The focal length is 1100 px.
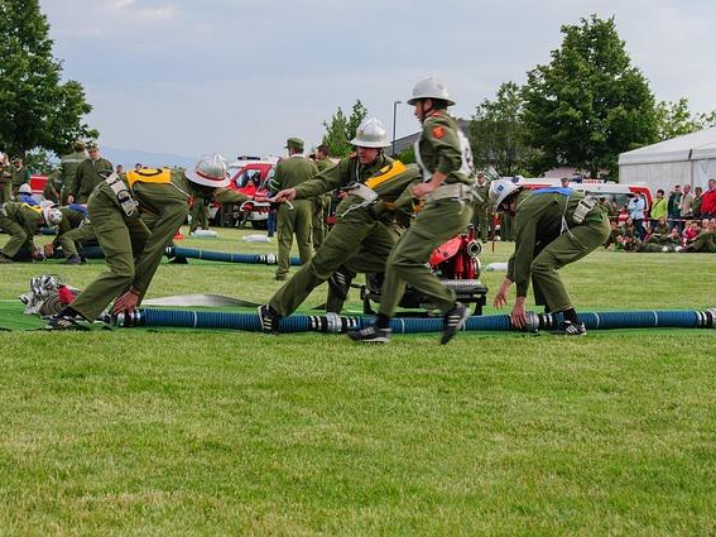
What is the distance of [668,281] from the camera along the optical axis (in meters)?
17.3

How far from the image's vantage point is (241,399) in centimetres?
677

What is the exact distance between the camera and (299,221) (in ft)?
52.4

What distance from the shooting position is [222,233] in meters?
33.0

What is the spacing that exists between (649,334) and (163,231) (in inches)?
181

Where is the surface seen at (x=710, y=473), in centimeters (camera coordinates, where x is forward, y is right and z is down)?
(537, 172, 100)

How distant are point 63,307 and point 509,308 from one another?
16.4 ft

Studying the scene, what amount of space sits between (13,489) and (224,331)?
4984 millimetres

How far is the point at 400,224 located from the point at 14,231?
29.0ft

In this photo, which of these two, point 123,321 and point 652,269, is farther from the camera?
point 652,269

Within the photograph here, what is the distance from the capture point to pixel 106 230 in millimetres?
9539

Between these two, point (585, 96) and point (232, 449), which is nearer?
point (232, 449)

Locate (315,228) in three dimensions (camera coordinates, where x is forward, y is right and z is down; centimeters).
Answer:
(1843, -72, -68)

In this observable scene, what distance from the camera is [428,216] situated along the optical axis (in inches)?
351

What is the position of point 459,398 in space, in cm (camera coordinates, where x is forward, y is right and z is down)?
(701, 65, 83)

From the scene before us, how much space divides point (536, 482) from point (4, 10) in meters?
53.6

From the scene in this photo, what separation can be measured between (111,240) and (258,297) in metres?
4.05

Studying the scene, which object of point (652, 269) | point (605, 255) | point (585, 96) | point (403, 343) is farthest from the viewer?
point (585, 96)

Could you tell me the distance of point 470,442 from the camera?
585cm

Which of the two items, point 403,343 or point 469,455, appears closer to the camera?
point 469,455

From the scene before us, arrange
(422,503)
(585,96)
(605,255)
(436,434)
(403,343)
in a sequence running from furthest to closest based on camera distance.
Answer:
(585,96)
(605,255)
(403,343)
(436,434)
(422,503)

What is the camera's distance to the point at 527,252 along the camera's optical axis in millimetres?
10151

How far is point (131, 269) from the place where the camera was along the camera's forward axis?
9510mm
